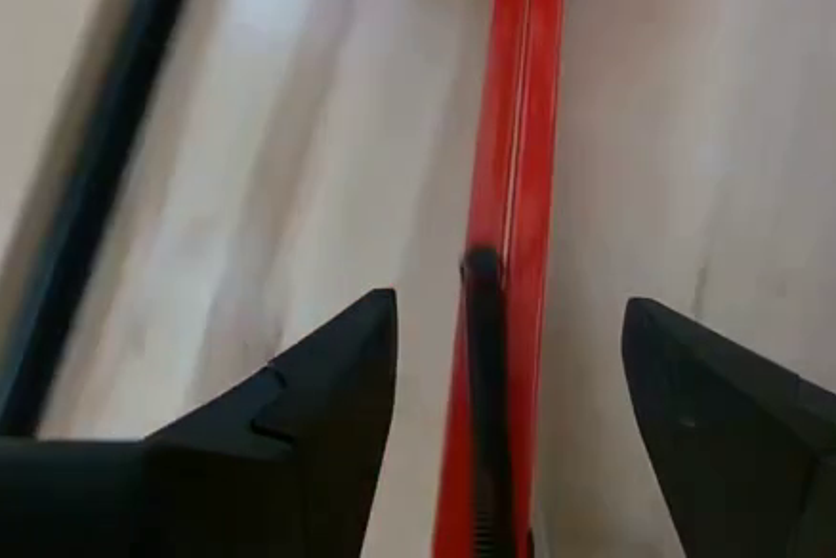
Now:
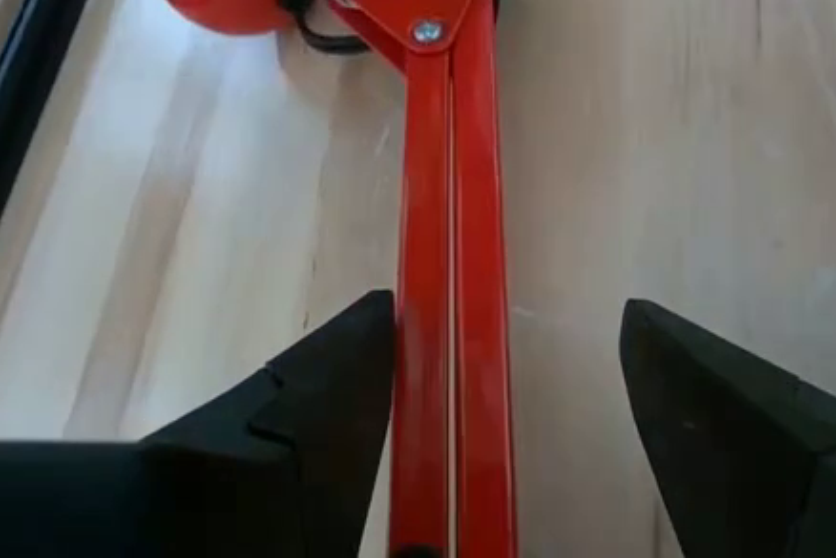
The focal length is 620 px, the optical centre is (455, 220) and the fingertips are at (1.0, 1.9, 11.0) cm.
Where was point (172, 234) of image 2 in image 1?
[310, 127]
